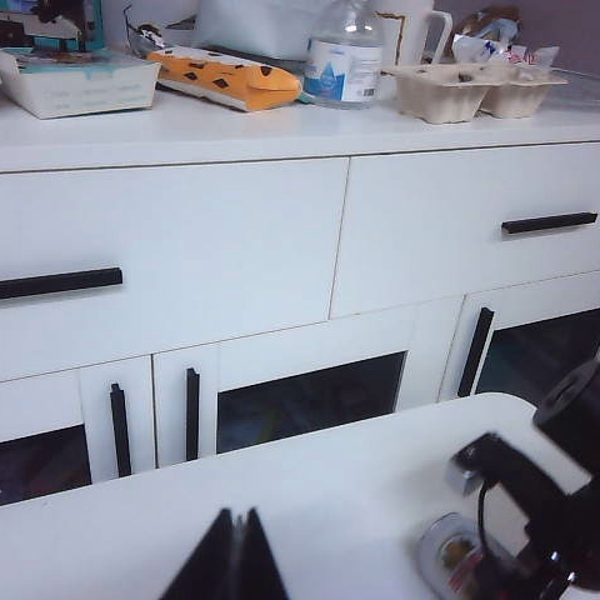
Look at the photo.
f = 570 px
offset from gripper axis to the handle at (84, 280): Left: 173 mm and down: 141 mm.
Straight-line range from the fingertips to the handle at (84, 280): 431 mm.
